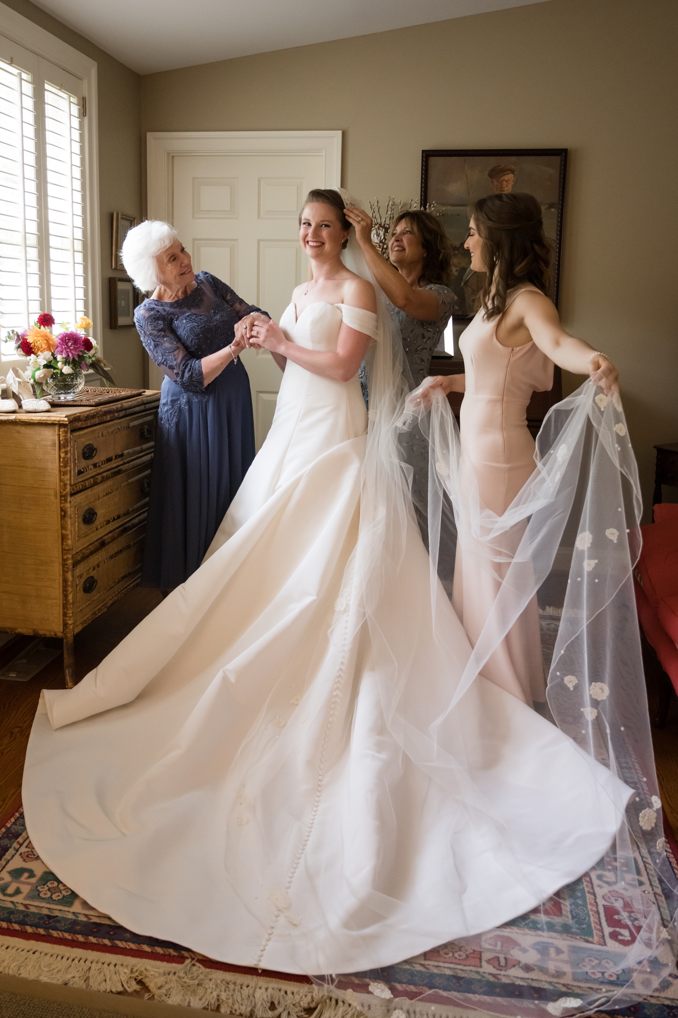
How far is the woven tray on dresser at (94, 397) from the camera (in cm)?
312.5
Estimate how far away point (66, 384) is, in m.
3.035
